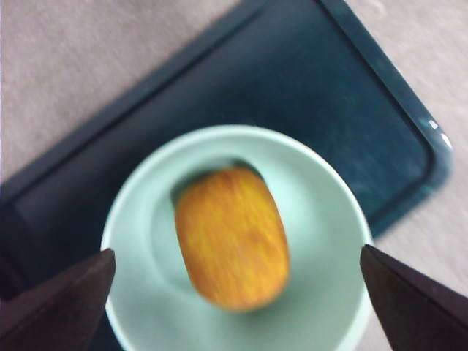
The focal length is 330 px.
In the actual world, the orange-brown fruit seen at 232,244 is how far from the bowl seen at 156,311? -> roughly 5.8 cm
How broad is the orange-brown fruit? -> roughly 5.3 cm
